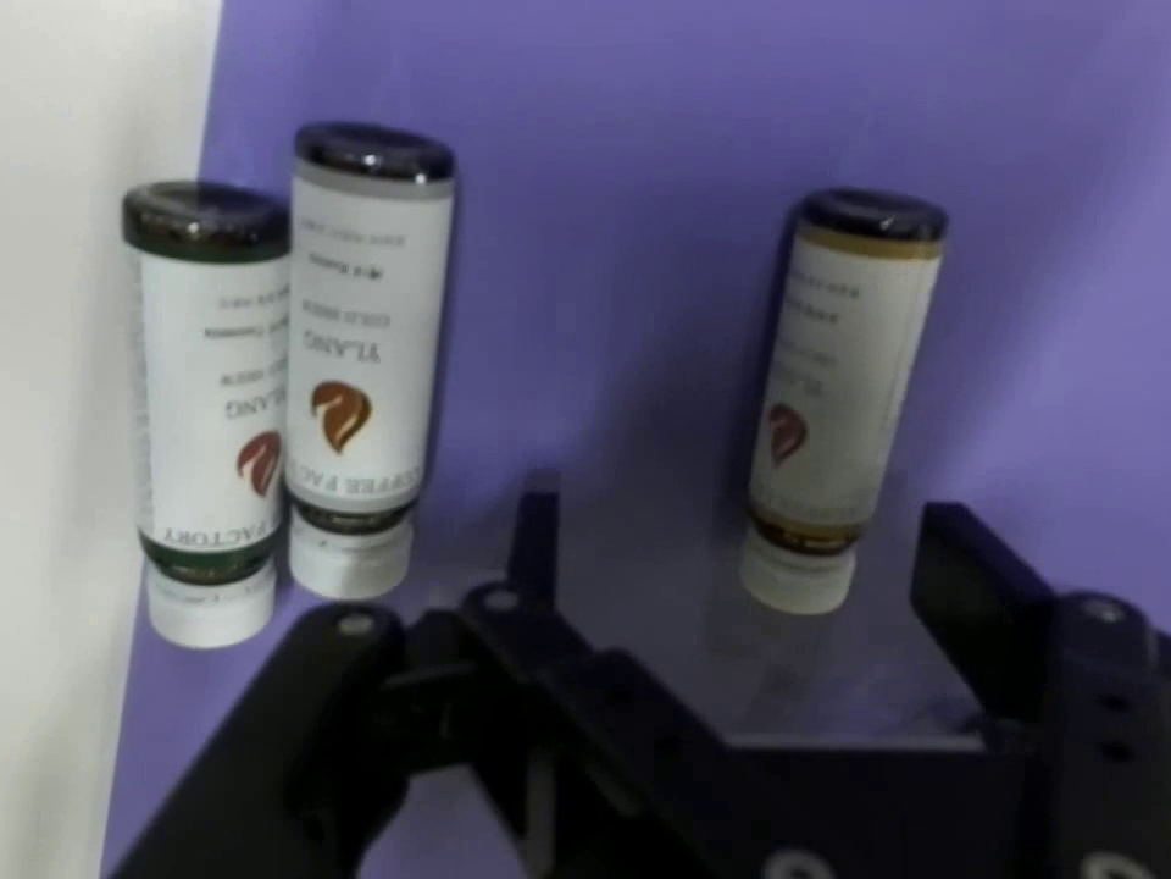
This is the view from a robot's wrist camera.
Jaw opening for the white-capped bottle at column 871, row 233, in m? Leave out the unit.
0.024

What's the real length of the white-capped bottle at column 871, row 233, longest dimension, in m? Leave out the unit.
0.083

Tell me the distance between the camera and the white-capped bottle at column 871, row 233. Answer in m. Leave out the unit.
0.147

